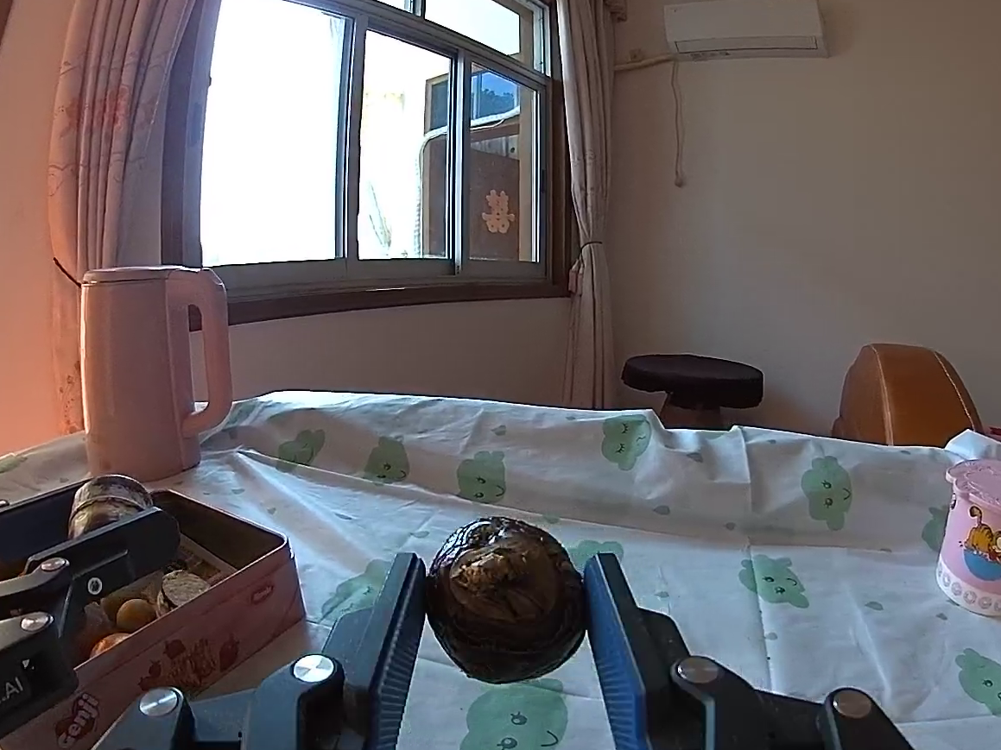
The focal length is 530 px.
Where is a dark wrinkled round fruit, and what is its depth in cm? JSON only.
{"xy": [505, 593], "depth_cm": 10.9}
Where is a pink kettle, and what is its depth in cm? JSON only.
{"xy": [146, 425], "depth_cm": 44.1}
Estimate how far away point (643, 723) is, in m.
0.067
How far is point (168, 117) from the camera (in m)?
0.905
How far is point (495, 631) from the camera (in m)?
0.107
